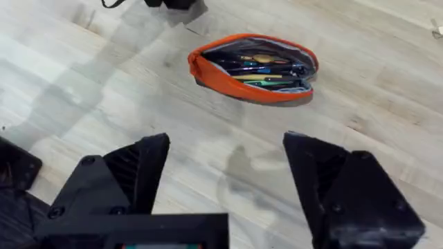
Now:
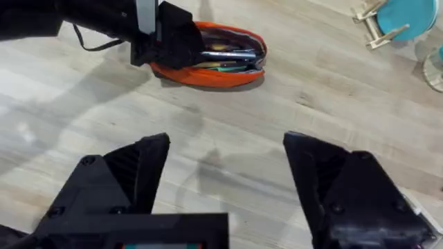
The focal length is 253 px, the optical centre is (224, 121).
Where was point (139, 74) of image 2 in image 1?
[181, 80]
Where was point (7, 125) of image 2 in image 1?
[63, 118]
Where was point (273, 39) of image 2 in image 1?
[328, 52]
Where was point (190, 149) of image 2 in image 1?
[224, 162]
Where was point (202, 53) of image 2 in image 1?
[245, 64]
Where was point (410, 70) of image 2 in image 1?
out of view
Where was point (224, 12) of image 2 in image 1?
[276, 19]
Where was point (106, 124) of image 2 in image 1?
[147, 127]
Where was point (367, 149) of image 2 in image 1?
[429, 191]
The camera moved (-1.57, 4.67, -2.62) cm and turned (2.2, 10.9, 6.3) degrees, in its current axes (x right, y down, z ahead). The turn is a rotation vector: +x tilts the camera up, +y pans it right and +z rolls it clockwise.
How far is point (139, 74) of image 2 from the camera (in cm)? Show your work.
In image 1: (181, 80)
Lens distortion: small
With the camera's turn undone = (181, 80) rotated by (-2.2, -10.9, -6.3) degrees = (126, 96)
Disparity in y = 96 - 74 = 22 px
Pixels from centre = 96 - 121 = -25 px
Depth = (focal length * move down - pixels from centre * move ahead) / disparity = (253 * 4.67 - (-25) * (-2.62)) / 22 = (1181.51 - 65.5) / 22 = 1116.01 / 22 = 50.7 cm
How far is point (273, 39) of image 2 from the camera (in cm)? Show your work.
In image 1: (328, 52)
Lens distortion: small
With the camera's turn undone = (328, 52) rotated by (-2.2, -10.9, -6.3) degrees = (268, 58)
Disparity in y = 58 - 39 = 19 px
Pixels from centre = 58 - 121 = -63 px
Depth = (focal length * move down - pixels from centre * move ahead) / disparity = (253 * 4.67 - (-63) * (-2.62)) / 19 = (1181.51 - 165.06) / 19 = 1016.45 / 19 = 53.5 cm
